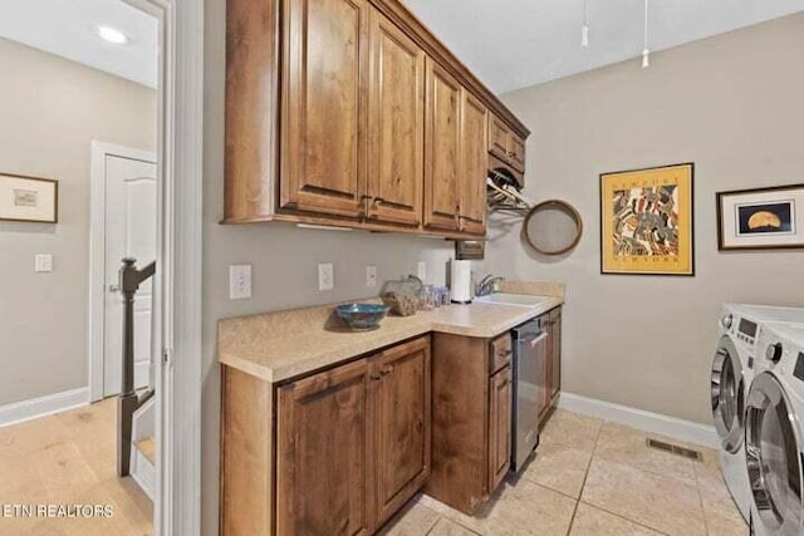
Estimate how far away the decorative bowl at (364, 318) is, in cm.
155.9
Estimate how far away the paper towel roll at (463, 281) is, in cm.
248.0
